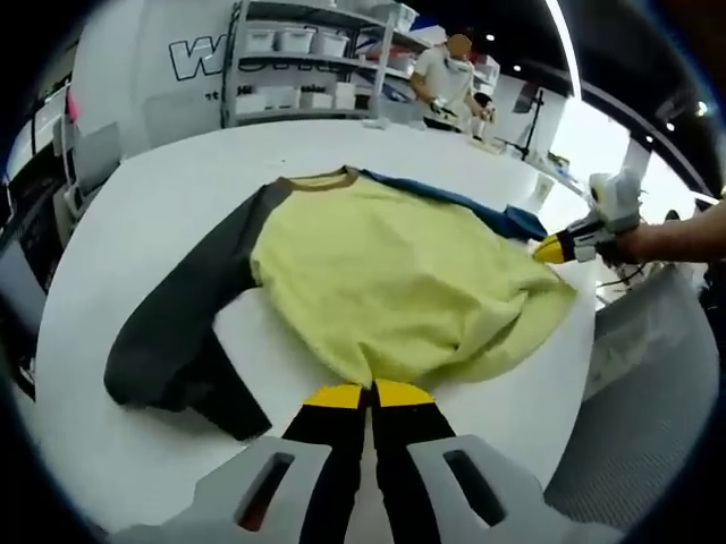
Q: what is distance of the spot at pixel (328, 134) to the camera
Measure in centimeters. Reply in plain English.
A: It's 68.0 centimetres away.
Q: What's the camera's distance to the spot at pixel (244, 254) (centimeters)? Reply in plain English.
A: The camera is 20.4 centimetres from the spot at pixel (244, 254).
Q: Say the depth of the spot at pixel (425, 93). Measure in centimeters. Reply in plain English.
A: I'd say 130.8 centimetres.
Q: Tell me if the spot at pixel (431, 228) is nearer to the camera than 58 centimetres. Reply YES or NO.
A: YES
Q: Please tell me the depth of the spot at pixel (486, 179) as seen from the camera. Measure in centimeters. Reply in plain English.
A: Depth: 59.3 centimetres.
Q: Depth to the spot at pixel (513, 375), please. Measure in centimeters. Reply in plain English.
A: Somewhere near 15.8 centimetres.
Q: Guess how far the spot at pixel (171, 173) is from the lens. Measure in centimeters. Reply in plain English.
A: Estimated at 35.2 centimetres.
